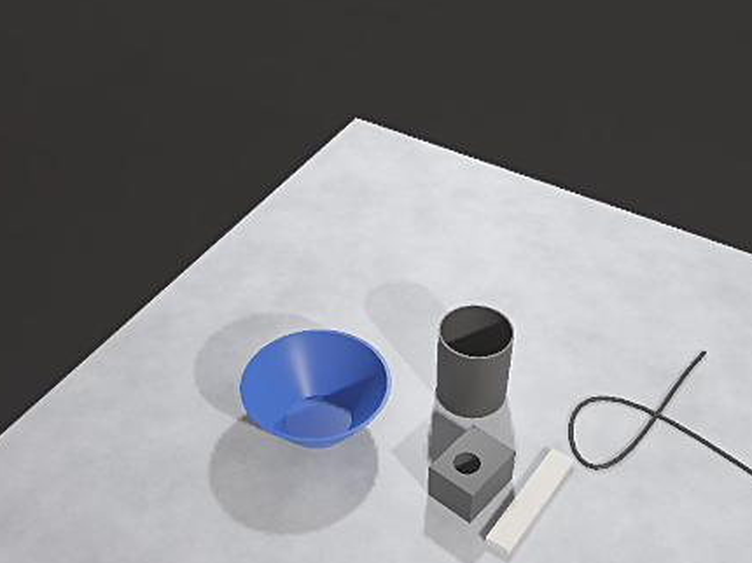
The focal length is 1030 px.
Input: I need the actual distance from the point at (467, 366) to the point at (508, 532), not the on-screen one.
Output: 15.5 cm
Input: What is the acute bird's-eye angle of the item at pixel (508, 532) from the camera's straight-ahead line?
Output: 37°
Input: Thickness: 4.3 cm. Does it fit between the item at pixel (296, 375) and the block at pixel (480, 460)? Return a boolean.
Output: True
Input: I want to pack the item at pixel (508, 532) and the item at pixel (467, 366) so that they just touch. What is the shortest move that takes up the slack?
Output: 7.2 cm
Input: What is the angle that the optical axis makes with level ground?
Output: 42°
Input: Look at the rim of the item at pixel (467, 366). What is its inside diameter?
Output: 6.9 cm
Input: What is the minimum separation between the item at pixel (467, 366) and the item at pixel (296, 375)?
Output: 4.8 cm
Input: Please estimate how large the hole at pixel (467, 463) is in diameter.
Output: 2.5 cm
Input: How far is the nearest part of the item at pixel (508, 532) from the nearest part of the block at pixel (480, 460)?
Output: 1.5 cm
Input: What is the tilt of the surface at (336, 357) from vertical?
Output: 33°
